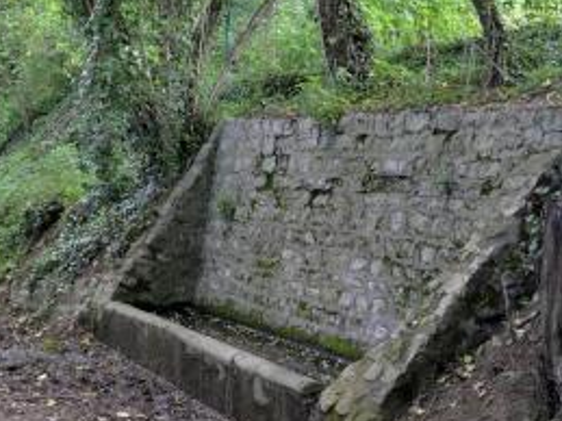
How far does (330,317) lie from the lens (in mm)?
8400

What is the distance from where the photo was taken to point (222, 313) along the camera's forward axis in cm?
1045

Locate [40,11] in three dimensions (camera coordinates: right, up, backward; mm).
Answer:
(-4644, 3818, -19203)

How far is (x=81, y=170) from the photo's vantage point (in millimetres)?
13989

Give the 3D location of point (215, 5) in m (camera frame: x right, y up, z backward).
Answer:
(-0.86, 2.71, -13.08)

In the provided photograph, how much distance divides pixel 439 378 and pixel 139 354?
14.8 feet

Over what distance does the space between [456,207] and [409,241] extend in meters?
0.61

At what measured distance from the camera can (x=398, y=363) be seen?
20.2ft

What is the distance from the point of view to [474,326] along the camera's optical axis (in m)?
6.12

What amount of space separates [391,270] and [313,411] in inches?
61.0

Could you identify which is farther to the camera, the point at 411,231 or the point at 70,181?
the point at 70,181

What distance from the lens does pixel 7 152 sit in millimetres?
20714

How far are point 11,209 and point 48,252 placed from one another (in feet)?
8.98

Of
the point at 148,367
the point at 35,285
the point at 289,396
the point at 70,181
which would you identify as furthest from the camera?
the point at 70,181

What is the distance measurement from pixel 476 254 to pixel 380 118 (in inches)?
95.1

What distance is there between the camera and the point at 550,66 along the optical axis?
26.4ft

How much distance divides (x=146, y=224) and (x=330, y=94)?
3.35m

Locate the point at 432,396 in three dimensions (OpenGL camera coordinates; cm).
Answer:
(95, -116, -596)

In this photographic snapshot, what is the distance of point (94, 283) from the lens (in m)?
11.7

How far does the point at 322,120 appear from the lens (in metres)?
9.18

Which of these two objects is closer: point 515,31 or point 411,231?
point 411,231

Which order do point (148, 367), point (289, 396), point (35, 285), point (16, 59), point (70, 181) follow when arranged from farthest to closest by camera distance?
point (16, 59) > point (70, 181) > point (35, 285) > point (148, 367) > point (289, 396)

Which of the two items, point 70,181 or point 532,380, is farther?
point 70,181
